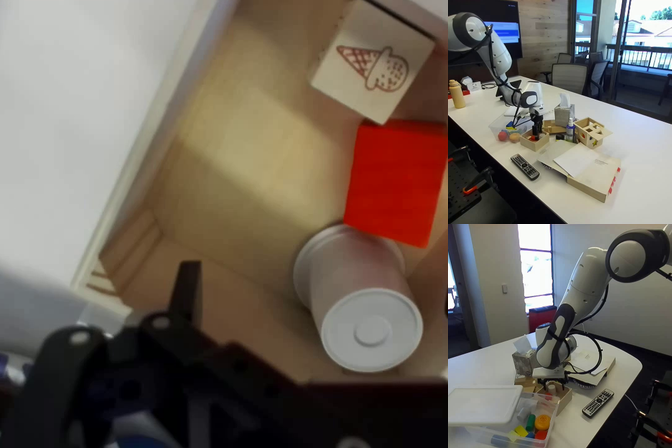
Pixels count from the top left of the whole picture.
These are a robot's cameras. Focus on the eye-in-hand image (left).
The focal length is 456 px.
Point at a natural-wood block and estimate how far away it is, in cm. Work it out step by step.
Location: (373, 62)
Endpoints: (333, 39), (410, 85)
Span in pixels = sqrt((410 - 333)**2 + (85 - 39)**2) = 90 px
Actual span ~ 3.1 cm
Distance from the camera = focal length * actual span / span in pixels = 456 * 3.1 / 90 = 15.7 cm
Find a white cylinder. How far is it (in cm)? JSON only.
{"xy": [370, 329], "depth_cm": 17.4}
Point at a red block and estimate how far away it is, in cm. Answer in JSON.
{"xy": [398, 180], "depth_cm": 17.8}
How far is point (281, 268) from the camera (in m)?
0.22
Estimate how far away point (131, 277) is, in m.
0.18
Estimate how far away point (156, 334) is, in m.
0.11
